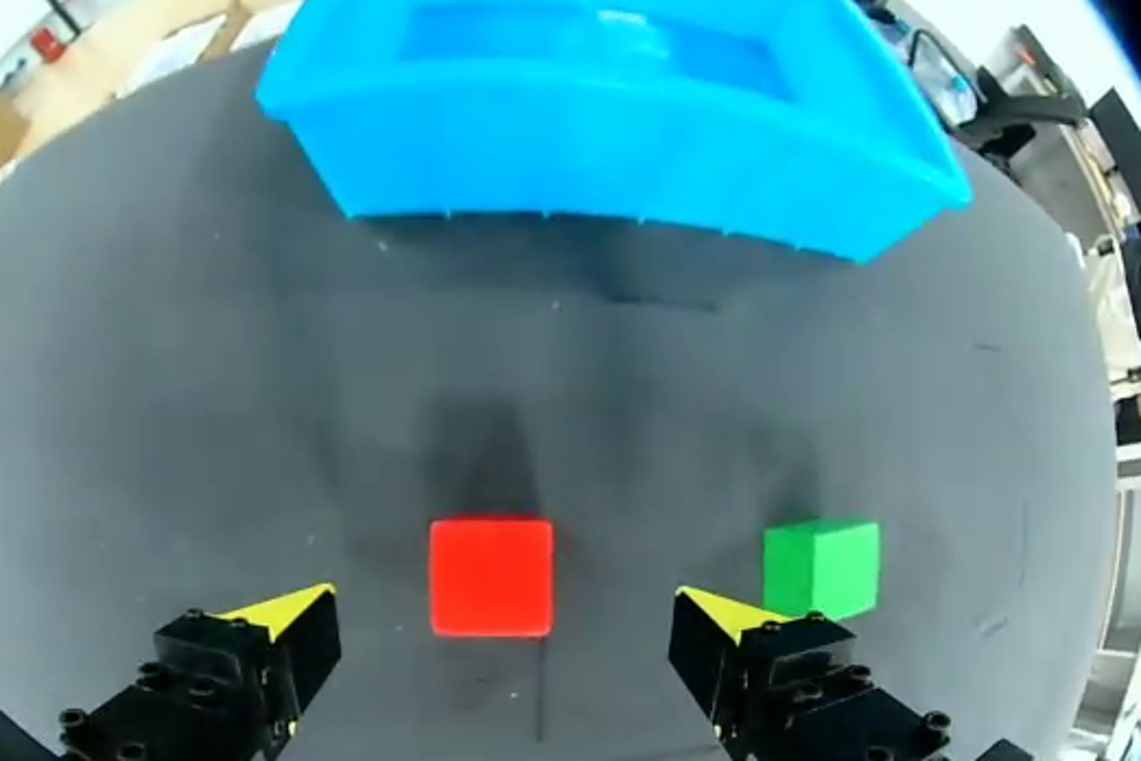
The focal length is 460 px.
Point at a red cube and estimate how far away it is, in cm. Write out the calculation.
Position in the image: (490, 578)
Opposite edges: (429, 578), (554, 578)
Apparent size = 554 - 429 = 125 px
Physical size: about 3.0 cm
Depth = focal length * physical size / apparent size = 460 * 3.0 / 125 = 11.0 cm
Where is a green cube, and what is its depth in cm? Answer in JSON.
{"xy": [818, 569], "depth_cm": 10.8}
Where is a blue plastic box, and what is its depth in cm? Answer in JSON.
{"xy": [595, 176], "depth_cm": 12.7}
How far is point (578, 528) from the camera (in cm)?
13.8
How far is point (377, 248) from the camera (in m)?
0.150
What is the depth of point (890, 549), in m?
0.136
